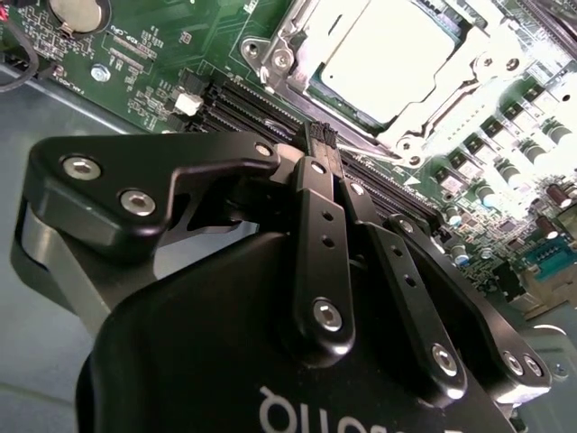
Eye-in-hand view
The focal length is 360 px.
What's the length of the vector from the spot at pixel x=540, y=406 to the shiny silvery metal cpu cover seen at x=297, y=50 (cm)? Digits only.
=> 19.4
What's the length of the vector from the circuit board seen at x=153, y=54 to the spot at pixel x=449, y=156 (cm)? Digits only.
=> 14.6
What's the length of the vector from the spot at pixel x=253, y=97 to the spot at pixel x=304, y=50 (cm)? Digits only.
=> 3.2
